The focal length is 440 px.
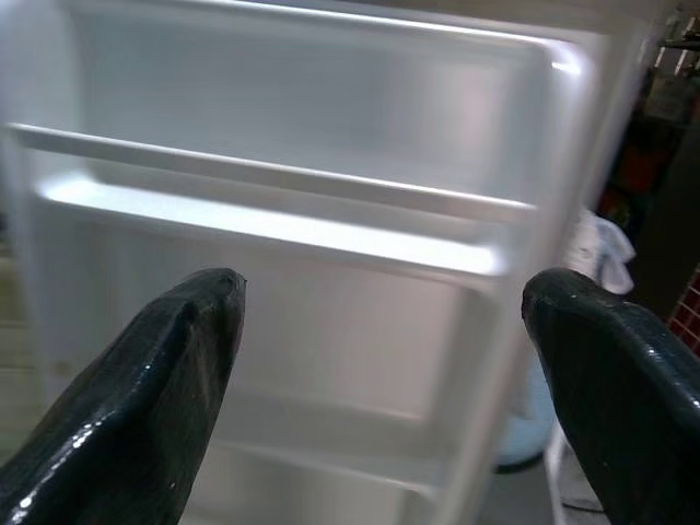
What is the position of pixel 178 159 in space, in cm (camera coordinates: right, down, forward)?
(-11.2, -6.6, 29.4)

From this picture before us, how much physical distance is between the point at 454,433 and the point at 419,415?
0.03 m

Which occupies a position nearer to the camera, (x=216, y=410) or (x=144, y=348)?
(x=144, y=348)

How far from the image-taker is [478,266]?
298 mm

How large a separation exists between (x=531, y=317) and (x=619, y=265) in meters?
0.80

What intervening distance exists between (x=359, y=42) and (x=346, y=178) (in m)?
0.09

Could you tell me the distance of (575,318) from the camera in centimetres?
7.8

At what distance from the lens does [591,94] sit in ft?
0.88

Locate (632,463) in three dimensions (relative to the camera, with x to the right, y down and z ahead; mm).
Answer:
(43, 31, 67)

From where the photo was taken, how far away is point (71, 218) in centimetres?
32.9

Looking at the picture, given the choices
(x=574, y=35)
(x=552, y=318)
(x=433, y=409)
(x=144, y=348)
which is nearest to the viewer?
(x=144, y=348)

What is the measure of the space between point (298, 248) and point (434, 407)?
19.1 centimetres

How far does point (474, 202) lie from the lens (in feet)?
0.91

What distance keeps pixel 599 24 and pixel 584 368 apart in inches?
10.81

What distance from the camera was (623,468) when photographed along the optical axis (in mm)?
69

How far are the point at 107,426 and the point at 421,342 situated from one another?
12.48 inches

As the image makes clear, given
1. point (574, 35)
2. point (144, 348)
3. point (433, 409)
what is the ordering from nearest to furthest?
point (144, 348) → point (574, 35) → point (433, 409)

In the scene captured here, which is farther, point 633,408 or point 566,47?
point 566,47

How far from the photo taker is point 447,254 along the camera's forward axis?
30.1cm

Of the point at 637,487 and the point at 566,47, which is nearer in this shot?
the point at 637,487

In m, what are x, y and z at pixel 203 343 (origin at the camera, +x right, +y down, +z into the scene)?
(-0.025, 0.015, 0.076)

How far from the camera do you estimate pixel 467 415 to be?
36.3 cm

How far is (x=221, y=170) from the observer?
291mm
